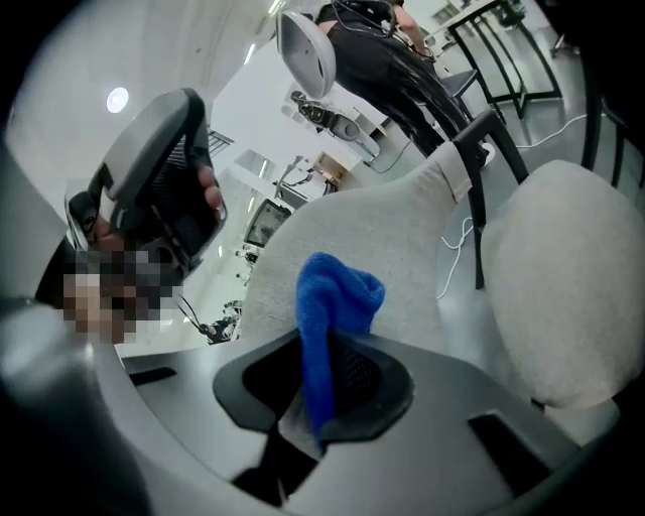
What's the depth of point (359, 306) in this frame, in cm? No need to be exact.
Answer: 11 centimetres
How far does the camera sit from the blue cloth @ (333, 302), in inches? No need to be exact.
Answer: 4 inches
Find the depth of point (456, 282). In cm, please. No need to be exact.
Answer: 59 centimetres
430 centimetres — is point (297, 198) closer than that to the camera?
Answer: yes
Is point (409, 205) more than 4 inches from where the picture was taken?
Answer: yes
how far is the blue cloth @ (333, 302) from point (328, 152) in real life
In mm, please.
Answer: 3457 millimetres
